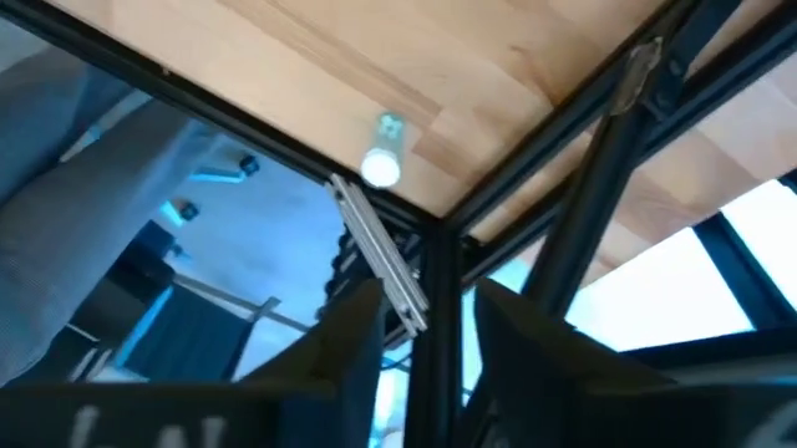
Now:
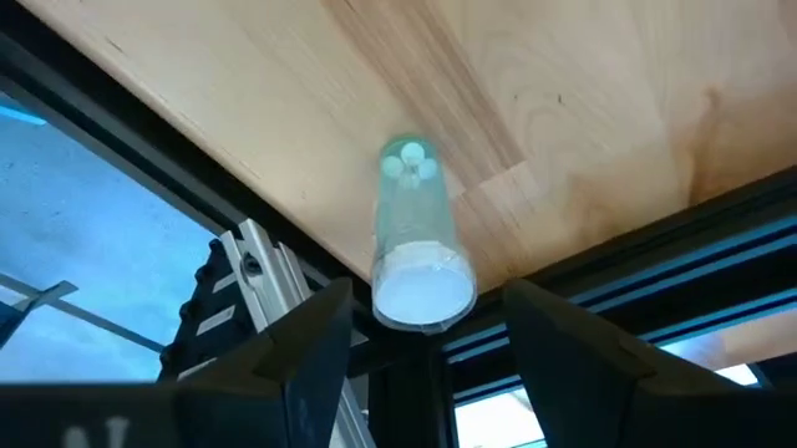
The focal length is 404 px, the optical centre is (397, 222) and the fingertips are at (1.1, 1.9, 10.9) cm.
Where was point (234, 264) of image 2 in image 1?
[332, 196]
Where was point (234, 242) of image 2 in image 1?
[331, 187]
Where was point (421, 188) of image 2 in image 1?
[398, 136]
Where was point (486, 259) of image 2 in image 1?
[457, 169]
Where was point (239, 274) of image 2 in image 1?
[335, 200]
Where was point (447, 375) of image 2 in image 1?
[458, 256]
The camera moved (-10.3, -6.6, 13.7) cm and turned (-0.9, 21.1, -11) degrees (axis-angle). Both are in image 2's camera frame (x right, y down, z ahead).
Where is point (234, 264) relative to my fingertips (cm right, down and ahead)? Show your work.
Same point in image 1: (332, 196)
Lens distortion: small
Corrected for the turn = (332, 196) rotated by (0.9, -21.1, 11) degrees = (171, 156)
Parallax in y = 156 − 264 = -108 px
Pixels from centre = 156 − 222 = -66 px
Depth = (focal length × move down − pixels from centre × move ahead) ÷ parallax = (404 × (-6.6) − (-66) × 13.7) ÷ (-108) = (-2666.4 − (-904.2)) ÷ (-108) = -1762.2 ÷ (-108) = 16.3 cm
Right of the camera = (x − centre x) × depth ÷ focal length = (234 − 397) × 16.3 ÷ 404 = -6.6 cm
Down from the camera = (y − centre y) × depth ÷ focal length = (264 − 222) × 16.3 ÷ 404 = 1.7 cm
Offset = (right, down, depth) − fingertips = (-6.6, 1.7, 16.3) − (1.1, 1.9, 10.9) = (-7.7, -0.2, 5.4) cm
Would the fingertips close on that exact spot? no
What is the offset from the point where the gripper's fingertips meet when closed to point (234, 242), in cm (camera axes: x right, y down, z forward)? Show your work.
Same point in image 1: (331, 187)
Lens distortion: small
Corrected for the turn = (331, 187) rotated by (0.9, -21.1, 11) degrees = (171, 146)
Parallax in y = 146 − 242 = -96 px
Pixels from centre = 146 − 222 = -76 px
Depth = (focal length × move down − pixels from centre × move ahead) ÷ parallax = (404 × (-6.6) − (-76) × 13.7) ÷ (-96) = (-2666.4 − (-1041.2)) ÷ (-96) = -1625.2 ÷ (-96) = 16.9 cm
Right of the camera = (x − centre x) × depth ÷ focal length = (234 − 397) × 16.9 ÷ 404 = -6.8 cm
Down from the camera = (y − centre y) × depth ÷ focal length = (242 − 222) × 16.9 ÷ 404 = 0.8 cm
Offset = (right, down, depth) − fingertips = (-6.8, 0.8, 16.9) − (1.1, 1.9, 10.9) = (-7.9, -1.1, 6.0) cm
Would the fingertips close on that exact spot? no
